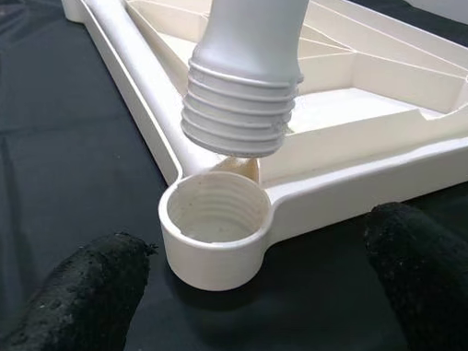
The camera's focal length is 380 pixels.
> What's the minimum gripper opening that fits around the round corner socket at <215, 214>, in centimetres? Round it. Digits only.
5
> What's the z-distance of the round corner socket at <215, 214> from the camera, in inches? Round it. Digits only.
8
